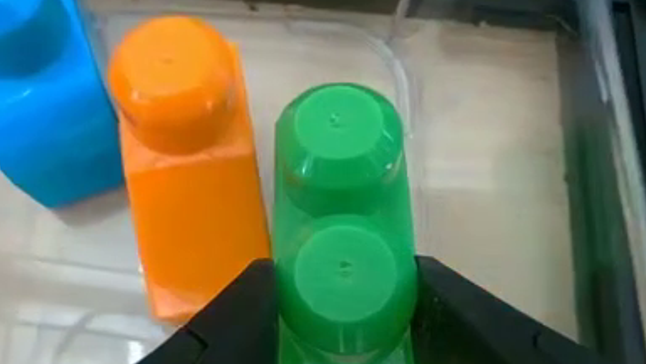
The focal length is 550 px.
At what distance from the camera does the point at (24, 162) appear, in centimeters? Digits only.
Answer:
12.8
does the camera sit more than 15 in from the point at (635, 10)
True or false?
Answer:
false
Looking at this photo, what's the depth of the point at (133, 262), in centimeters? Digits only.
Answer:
15.4
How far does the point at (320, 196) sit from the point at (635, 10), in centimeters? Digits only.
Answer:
12.8
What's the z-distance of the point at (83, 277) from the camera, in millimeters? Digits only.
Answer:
151
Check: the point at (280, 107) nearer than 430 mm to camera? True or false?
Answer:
true
